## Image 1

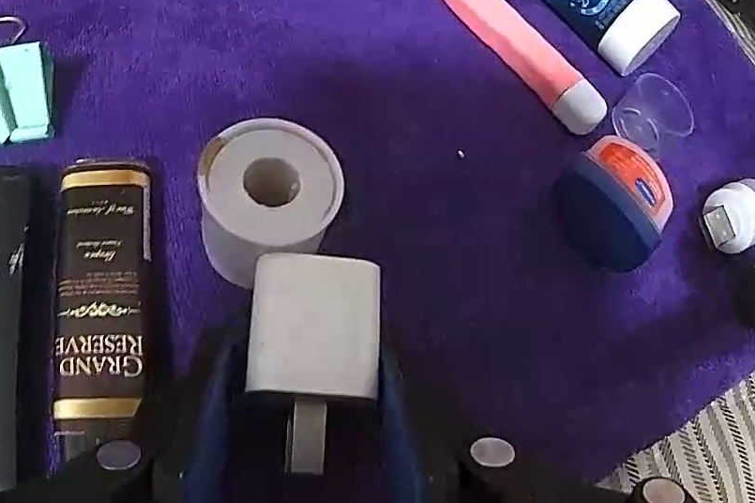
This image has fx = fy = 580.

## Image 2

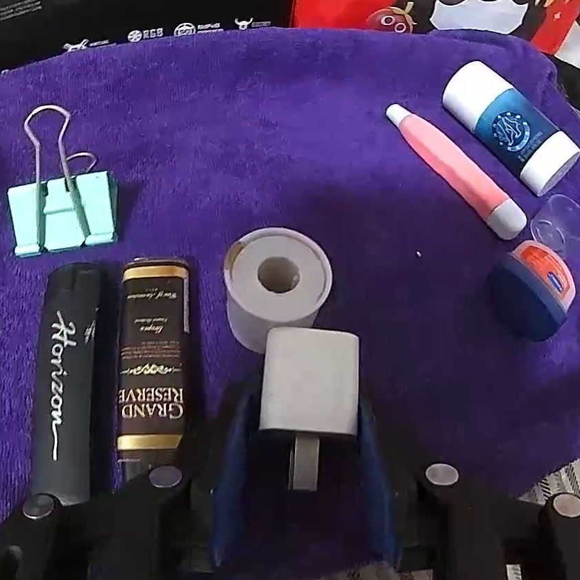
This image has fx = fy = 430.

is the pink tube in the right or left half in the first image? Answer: right
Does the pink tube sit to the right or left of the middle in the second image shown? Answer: right
